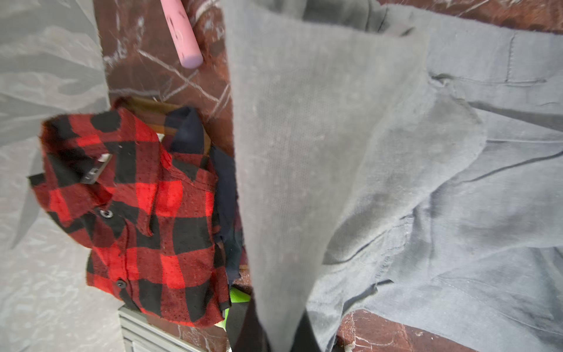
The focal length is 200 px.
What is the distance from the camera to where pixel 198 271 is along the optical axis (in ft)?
0.69

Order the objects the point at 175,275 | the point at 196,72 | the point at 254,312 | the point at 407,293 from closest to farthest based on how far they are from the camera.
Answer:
the point at 254,312, the point at 407,293, the point at 175,275, the point at 196,72

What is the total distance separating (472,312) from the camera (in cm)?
17.5

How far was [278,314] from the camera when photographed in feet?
0.21

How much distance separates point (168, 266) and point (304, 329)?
0.663 ft

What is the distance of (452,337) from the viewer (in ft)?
0.63

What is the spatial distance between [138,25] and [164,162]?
0.19 meters

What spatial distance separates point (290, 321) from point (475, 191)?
170 mm

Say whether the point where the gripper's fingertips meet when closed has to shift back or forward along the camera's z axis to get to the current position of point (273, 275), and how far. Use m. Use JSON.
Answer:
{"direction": "back", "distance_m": 0.028}

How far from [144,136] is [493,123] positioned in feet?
0.99

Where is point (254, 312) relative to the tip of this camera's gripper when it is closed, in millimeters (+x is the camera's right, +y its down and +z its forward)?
(-9, -4, -22)

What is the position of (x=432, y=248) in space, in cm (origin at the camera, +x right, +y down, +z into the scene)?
(12.9, 5.8, 16.7)

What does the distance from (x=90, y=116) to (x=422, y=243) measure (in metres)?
0.34

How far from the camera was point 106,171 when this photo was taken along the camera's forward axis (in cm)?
22.6

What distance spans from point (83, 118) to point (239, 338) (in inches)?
10.62

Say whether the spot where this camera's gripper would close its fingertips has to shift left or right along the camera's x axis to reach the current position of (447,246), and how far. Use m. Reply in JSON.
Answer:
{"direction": "right", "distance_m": 0.138}

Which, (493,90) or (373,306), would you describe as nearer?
(493,90)

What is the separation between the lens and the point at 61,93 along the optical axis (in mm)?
320

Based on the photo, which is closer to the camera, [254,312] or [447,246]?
[254,312]

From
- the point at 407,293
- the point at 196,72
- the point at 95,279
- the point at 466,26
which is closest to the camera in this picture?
the point at 466,26

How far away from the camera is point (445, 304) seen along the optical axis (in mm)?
181

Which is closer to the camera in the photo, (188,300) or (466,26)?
(466,26)

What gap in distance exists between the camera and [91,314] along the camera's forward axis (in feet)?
1.30

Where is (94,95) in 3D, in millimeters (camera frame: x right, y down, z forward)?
(-338, -135, 357)

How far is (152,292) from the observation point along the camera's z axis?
0.23 meters

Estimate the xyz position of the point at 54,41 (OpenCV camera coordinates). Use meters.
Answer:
(-0.352, -0.194, 0.307)

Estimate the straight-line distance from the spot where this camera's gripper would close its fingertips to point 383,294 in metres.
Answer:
0.15
